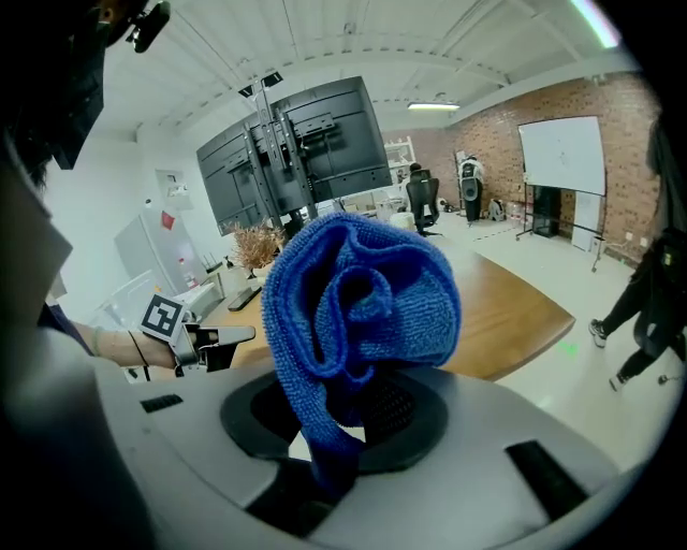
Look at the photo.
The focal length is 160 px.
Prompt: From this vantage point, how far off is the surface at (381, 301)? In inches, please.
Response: About 2.6 in.

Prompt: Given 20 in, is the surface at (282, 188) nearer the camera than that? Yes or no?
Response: No.

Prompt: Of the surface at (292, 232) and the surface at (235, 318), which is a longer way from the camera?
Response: The surface at (292, 232).

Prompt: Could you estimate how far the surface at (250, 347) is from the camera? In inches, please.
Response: About 13.3 in.

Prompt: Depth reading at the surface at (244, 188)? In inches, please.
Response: About 33.6 in.

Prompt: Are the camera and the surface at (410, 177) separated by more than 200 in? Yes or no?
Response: No.

